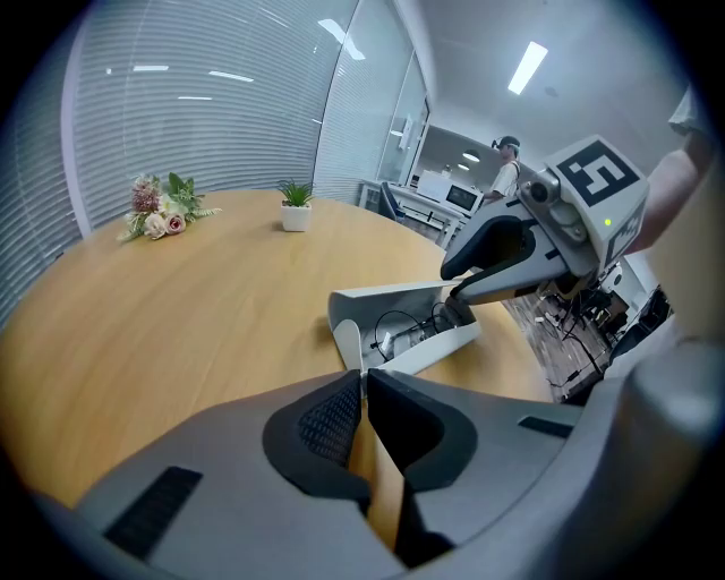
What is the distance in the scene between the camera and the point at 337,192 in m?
1.283

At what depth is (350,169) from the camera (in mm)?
1286

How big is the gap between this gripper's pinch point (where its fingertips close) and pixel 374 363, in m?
0.034

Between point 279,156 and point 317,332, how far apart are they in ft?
3.180

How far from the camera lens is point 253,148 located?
1.792 ft

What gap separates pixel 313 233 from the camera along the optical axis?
0.306 m

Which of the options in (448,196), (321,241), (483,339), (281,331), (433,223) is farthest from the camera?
(433,223)

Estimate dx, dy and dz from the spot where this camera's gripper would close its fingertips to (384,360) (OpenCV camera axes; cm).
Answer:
(1.0, 0.8, 3.0)

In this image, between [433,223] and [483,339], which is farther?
[433,223]

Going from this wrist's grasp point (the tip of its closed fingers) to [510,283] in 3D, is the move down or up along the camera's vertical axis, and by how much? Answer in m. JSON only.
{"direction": "up", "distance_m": 0.058}

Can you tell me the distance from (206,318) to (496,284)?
26.0cm

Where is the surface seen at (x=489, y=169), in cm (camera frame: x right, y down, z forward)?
(338.8, -322.8, 341.4)

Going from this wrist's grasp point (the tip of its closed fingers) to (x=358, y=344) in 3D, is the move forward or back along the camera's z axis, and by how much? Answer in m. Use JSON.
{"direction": "forward", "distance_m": 0.021}

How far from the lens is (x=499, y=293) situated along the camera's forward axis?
0.126 m

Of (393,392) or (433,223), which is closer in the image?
(393,392)

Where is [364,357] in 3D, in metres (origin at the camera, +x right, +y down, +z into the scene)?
(0.000, 0.058, 0.140)

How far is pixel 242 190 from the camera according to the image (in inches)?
19.08

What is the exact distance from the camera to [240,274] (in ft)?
0.585

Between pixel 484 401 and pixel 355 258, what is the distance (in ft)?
0.795

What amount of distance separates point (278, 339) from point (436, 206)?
1.639m

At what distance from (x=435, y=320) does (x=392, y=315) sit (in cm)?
5.4

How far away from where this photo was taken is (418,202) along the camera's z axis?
1421 millimetres

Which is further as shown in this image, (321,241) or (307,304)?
(321,241)

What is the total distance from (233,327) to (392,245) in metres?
0.315

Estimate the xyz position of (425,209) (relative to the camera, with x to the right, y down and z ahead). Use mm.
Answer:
(565, -738, 1439)

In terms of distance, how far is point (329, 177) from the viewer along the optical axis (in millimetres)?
1109

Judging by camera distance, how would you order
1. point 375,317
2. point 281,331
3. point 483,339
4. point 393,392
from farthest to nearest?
point 483,339
point 375,317
point 281,331
point 393,392
